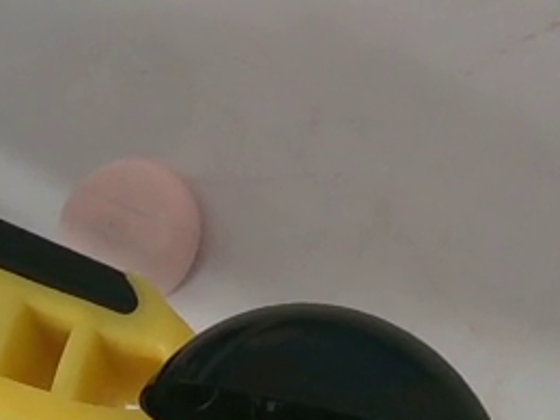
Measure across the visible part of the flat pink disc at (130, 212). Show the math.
True size ≈ 4.8 cm
Opposite edges: (75, 184), (201, 248)
Apparent size = √((201 - 75)² + (248 - 184)²) = 141 px
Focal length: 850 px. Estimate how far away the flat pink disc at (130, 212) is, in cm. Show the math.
Depth = focal length × true size / apparent size = 850 × 4.8 / 141 = 28.9 cm
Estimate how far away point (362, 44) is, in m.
0.281
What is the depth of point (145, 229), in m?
0.267
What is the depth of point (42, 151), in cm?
31.5
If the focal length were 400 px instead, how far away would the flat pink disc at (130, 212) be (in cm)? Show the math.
Depth = focal length × true size / apparent size = 400 × 4.8 / 141 = 13.6 cm
